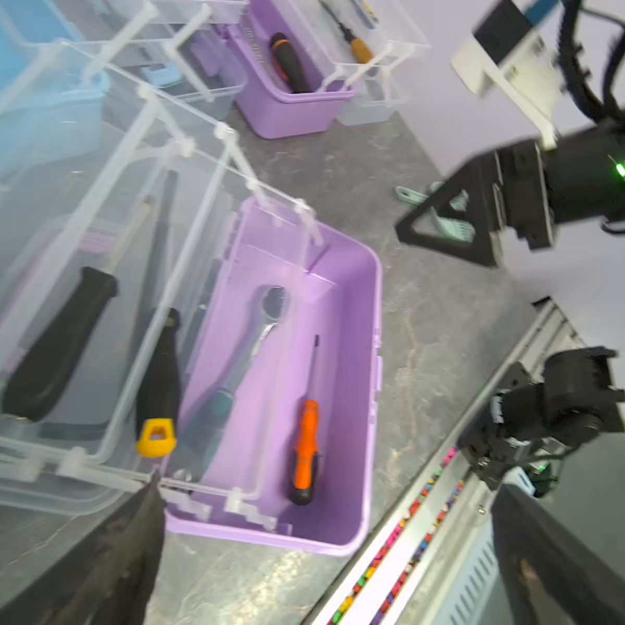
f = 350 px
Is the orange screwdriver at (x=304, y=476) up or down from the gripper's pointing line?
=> down
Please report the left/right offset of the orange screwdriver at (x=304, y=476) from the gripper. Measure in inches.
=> left: 0.5 inches
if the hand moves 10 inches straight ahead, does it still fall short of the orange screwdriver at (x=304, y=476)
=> no
